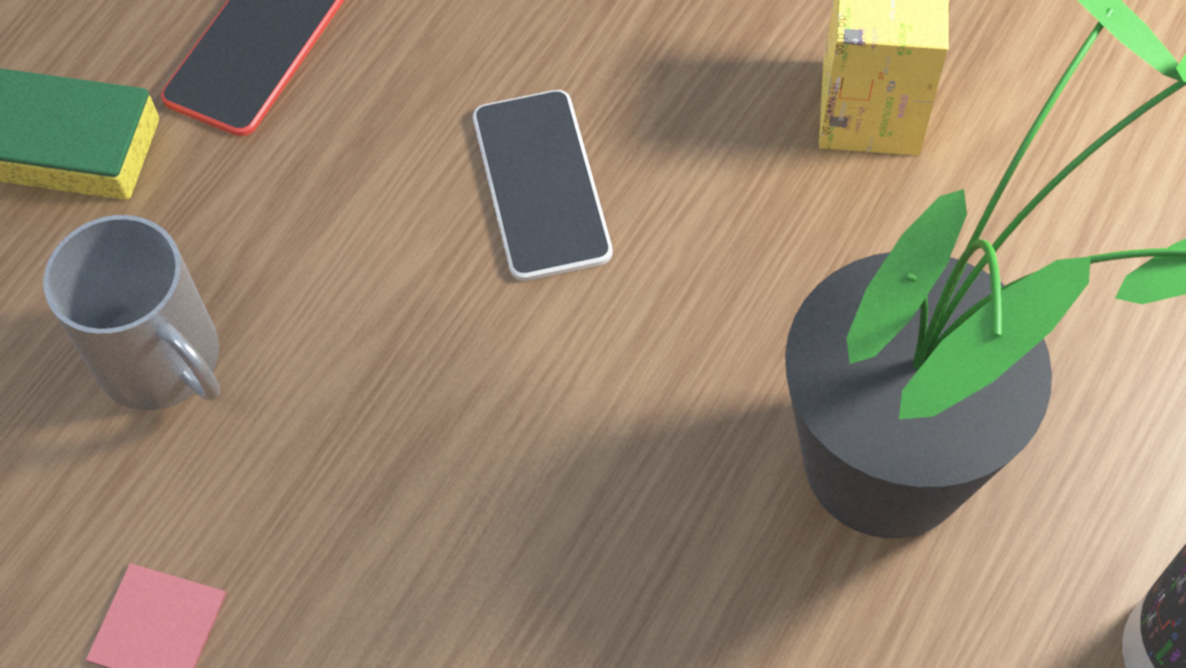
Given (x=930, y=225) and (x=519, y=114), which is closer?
(x=930, y=225)

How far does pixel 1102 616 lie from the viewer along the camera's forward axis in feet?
3.286

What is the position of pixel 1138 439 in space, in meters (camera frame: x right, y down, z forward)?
(0.342, 0.066, 1.055)

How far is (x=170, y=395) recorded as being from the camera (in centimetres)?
107.1

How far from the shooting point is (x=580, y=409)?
1.074 metres

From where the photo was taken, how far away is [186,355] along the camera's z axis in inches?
39.42

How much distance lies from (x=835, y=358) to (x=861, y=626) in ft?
0.573

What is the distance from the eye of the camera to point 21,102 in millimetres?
1156

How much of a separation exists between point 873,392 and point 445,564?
0.939 feet

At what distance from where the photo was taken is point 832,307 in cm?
95.3

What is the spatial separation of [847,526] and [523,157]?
0.339 metres

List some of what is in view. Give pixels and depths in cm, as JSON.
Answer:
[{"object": "box", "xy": [882, 74], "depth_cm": 108.3}, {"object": "phone", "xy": [541, 186], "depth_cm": 114.5}]

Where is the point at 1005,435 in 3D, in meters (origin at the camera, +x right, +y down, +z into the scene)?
(0.224, 0.055, 0.913)

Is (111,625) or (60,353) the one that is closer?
(111,625)

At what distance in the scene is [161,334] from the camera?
3.298ft

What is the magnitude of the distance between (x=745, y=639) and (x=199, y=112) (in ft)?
1.742

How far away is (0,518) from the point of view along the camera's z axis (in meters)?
1.048

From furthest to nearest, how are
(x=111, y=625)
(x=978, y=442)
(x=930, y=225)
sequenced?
(x=111, y=625), (x=978, y=442), (x=930, y=225)
